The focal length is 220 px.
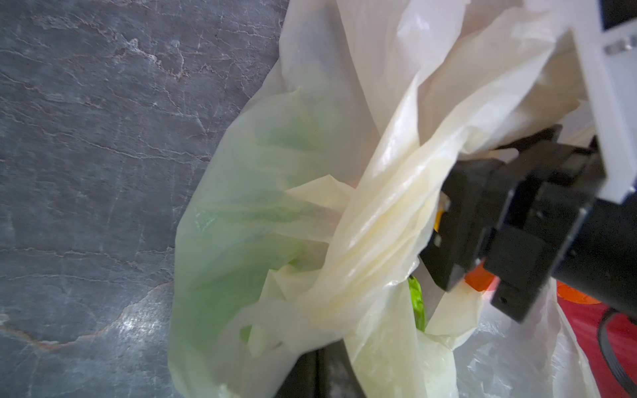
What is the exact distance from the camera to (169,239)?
5.78 inches

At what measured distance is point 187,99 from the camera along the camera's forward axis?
161mm

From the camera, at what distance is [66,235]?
0.422ft

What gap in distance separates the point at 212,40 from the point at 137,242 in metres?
0.147

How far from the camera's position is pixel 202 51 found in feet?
0.555

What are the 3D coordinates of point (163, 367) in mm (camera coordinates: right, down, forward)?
(-97, 104, 139)

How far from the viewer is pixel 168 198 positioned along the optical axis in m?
0.150

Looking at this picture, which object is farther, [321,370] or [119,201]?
[119,201]

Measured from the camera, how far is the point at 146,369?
0.135 metres

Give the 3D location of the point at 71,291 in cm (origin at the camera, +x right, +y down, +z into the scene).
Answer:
(-14.1, 5.4, 12.7)

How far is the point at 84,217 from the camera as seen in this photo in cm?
13.2

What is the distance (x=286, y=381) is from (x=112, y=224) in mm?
144

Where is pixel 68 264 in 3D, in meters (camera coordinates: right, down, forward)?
(-0.143, 0.040, 0.127)

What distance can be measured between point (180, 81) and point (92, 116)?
0.186ft

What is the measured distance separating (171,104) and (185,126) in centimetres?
1.7

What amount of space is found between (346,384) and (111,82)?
7.95 inches

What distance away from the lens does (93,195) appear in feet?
0.444

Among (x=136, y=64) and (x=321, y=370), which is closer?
(x=321, y=370)

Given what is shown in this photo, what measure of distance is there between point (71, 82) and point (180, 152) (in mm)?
71

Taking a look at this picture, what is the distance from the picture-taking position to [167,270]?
0.475 ft

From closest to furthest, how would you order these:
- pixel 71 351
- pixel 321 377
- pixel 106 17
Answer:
1. pixel 321 377
2. pixel 71 351
3. pixel 106 17

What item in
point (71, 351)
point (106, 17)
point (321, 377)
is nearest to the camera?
point (321, 377)

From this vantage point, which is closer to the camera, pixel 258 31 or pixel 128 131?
pixel 128 131
